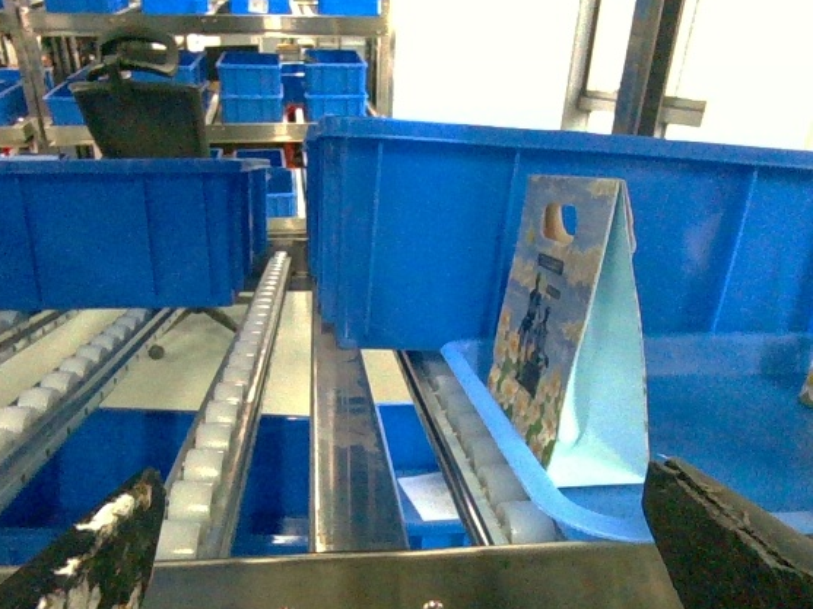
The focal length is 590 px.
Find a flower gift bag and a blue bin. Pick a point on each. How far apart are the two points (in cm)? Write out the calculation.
Flower gift bag: at (568, 368), depth ≈ 28.1 cm
Blue bin: at (48, 234), depth ≈ 65.6 cm
Gap across the image ≈ 46.9 cm
Depth gap = 65.6 - 28.1 = 37.5 cm
Total distance = √(gap across the image² + depth gap²) = √(46.9² + 37.5²) = 60.0 cm
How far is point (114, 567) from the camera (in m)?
0.081
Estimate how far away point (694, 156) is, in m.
0.437
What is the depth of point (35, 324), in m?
0.707
